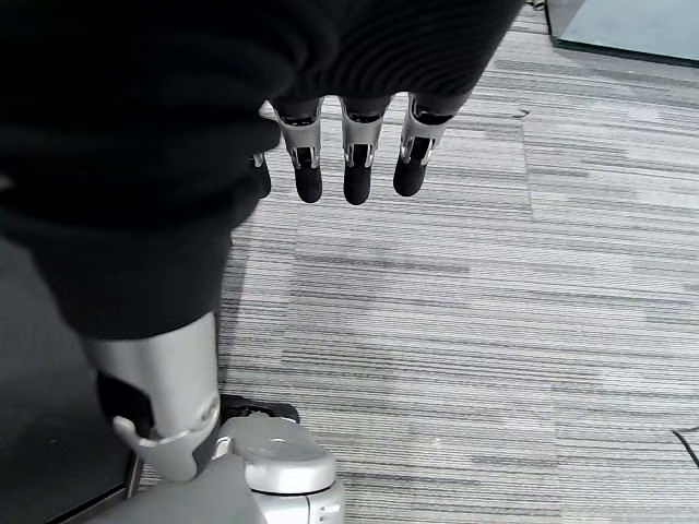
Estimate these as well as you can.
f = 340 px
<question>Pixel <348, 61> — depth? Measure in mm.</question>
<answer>77</answer>
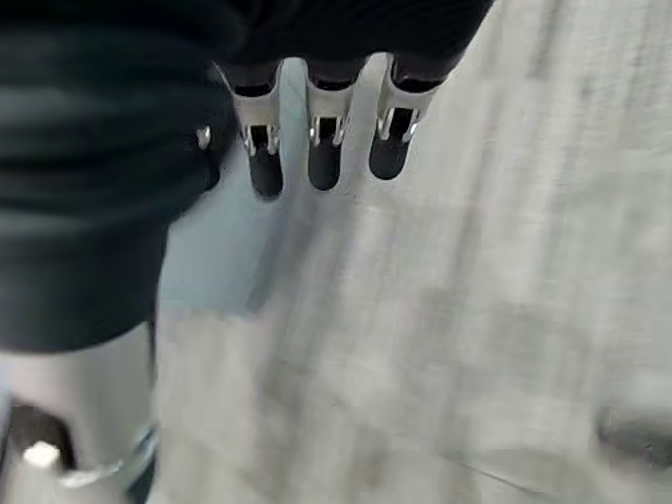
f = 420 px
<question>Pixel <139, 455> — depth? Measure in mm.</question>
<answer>138</answer>
